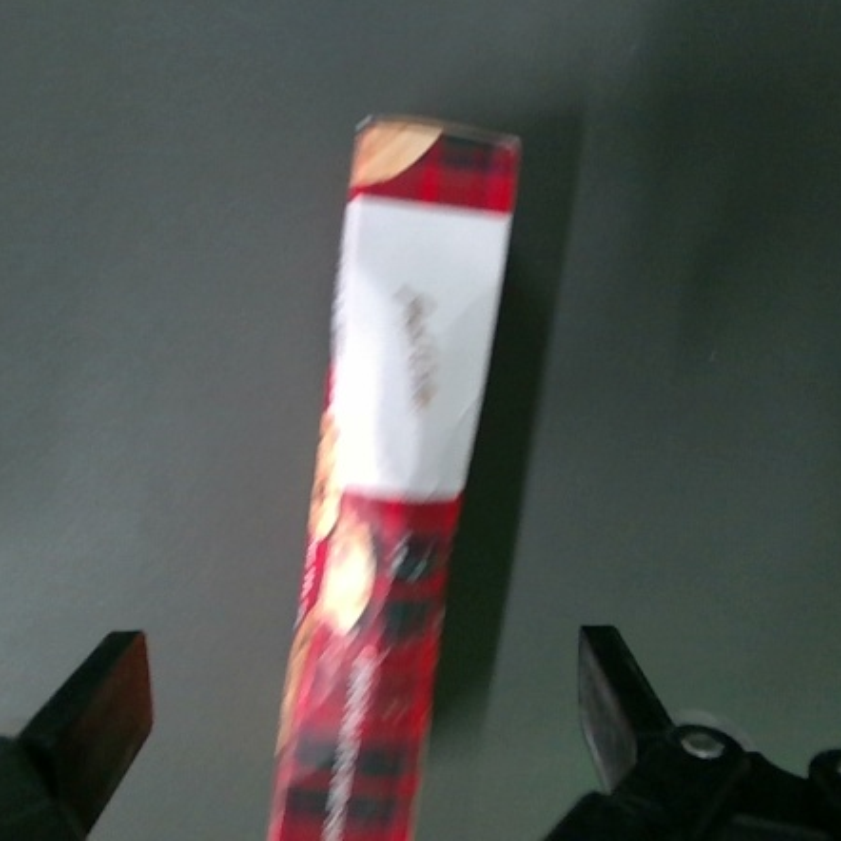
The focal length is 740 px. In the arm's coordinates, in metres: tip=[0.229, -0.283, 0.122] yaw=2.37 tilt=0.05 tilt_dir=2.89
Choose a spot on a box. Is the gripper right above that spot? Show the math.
Box: at (402, 556)
Where the gripper would land: (362, 540)
Error right in the image ≈ 0.012 m
Error up in the image ≈ -0.005 m
Image right, in the arm's axes = (cos(yaw), sin(yaw)) = (cos(2.37), sin(2.37)) = (-0.717, 0.697)
Image up, in the arm's axes = (-sin(yaw), cos(yaw)) = (-0.697, -0.717)
Move = error right × image right + error up × image up = 0.012 × (-0.717, 0.697) + (-0.005) × (-0.697, -0.717) = (-0.005, 0.012) m
Goal = tip + move = (0.229, -0.283) + (-0.005, 0.012) = (0.224, -0.271) m
Length of the move = √((-0.005)² + 0.012²) = 0.013 m
Lined up (within 0.02 m)? 0.013 < 0.02, so yes
